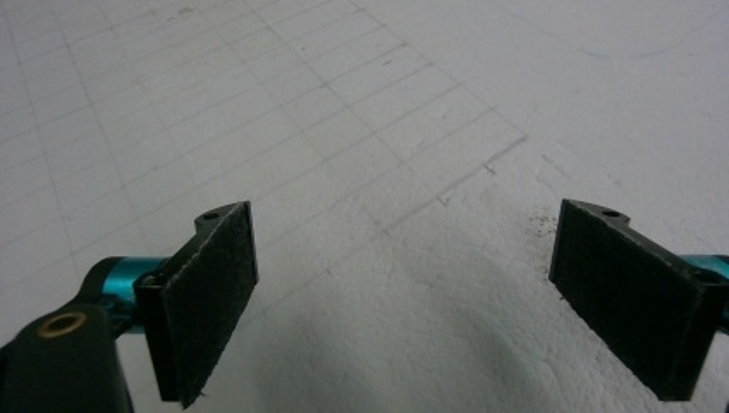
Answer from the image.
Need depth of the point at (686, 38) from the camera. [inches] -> 7in
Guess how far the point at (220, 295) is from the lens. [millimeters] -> 79mm
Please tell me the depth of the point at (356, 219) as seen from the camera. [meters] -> 0.13m
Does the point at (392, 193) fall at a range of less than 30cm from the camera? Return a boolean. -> true
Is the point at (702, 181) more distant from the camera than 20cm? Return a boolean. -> false
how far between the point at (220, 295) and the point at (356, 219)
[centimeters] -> 6cm
